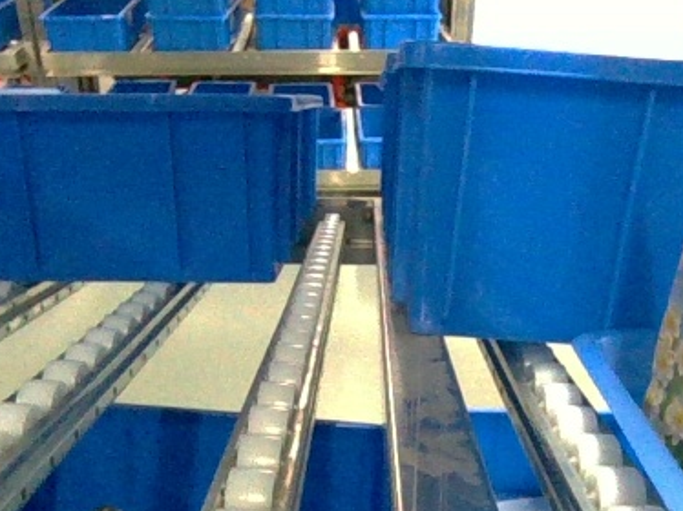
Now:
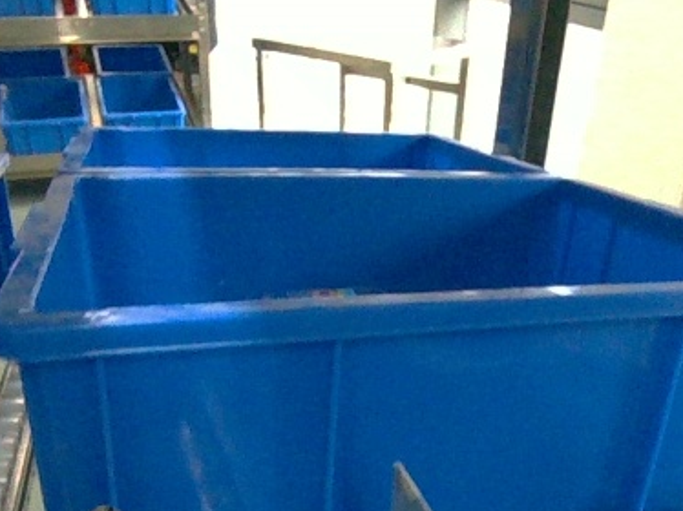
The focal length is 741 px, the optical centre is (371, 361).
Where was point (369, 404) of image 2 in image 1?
[668, 156]
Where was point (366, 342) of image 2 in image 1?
[673, 96]
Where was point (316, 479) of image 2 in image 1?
[614, 219]
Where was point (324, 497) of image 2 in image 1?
[617, 239]
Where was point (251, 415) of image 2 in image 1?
[574, 148]
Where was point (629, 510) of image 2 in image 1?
out of view
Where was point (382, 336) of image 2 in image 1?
out of view
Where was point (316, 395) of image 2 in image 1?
[627, 139]
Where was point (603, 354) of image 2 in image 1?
out of view
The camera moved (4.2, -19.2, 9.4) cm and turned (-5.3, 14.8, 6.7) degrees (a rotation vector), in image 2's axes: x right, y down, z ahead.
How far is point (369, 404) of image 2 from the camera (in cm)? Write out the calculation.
Match in image 1: (668, 156)
Lens distortion: small
Corrected for the turn = (668, 156) rotated by (5.3, -14.8, -6.7) degrees = (440, 74)
Shift in y = 74 - 404 = -330 px
Pixels from centre = 74 - 361 = -287 px
Depth = (focal length × move down - pixels from centre × move ahead) / shift = (741 × (-19.2) - (-287) × 9.4) / (-330) = (-14227.2 - (-2697.8)) / (-330) = -11529.4 / (-330) = 34.9 cm
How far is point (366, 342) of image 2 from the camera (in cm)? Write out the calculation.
Match in image 1: (673, 96)
Lens distortion: small
Corrected for the turn = (673, 96) rotated by (5.3, -14.8, -6.7) degrees = (439, 13)
Shift in y = 13 - 342 = -329 px
Pixels from centre = 13 - 361 = -348 px
Depth = (focal length × move down - pixels from centre × move ahead) / shift = (741 × (-19.2) - (-348) × 9.4) / (-329) = (-14227.2 - (-3271.2)) / (-329) = -10956 / (-329) = 33.3 cm
